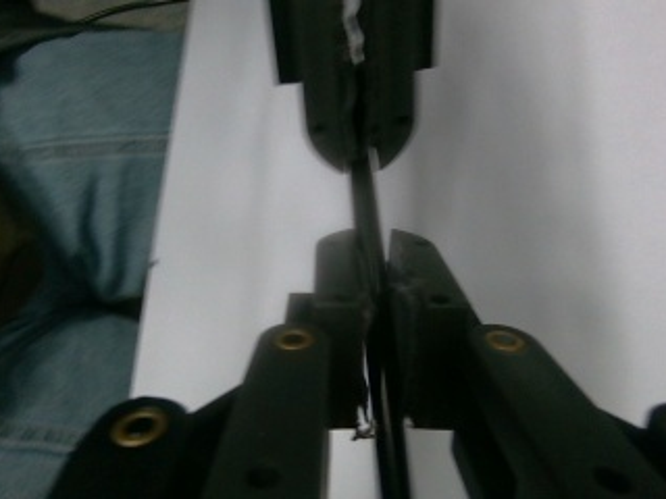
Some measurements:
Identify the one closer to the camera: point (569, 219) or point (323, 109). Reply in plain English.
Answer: In the comparison between point (569, 219) and point (323, 109), the closer to the camera is point (323, 109).
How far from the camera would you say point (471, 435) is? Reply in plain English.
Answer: The range from the camera to point (471, 435) is 72mm.
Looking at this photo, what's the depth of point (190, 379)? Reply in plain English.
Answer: The depth of point (190, 379) is 163mm.
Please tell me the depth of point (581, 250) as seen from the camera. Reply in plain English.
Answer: The camera sees point (581, 250) at a depth of 176mm.
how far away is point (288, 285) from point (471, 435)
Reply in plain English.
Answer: The segment joining point (471, 435) and point (288, 285) has a length of 109mm.
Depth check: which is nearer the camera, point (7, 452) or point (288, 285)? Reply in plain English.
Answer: Of point (7, 452) and point (288, 285), the camera is closer to point (288, 285).
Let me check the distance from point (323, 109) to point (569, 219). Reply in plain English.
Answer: The actual distance between point (323, 109) and point (569, 219) is close to 127mm.
